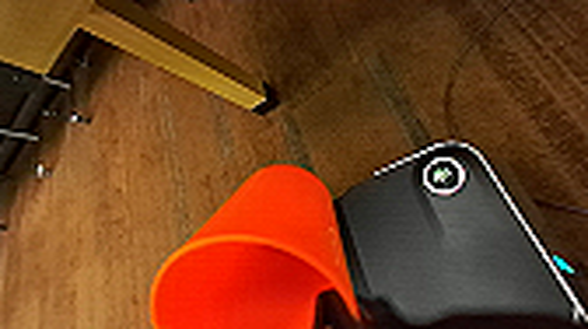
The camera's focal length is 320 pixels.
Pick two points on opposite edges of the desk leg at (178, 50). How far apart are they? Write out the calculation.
Actual size ~ 9.3 cm
Opposite edges: (168, 71), (185, 36)
Apparent size = sqrt((185 - 168)**2 + (71 - 36)**2) = 39 px
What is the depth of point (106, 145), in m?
1.95
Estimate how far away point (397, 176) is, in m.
0.49
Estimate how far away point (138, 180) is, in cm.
161.1
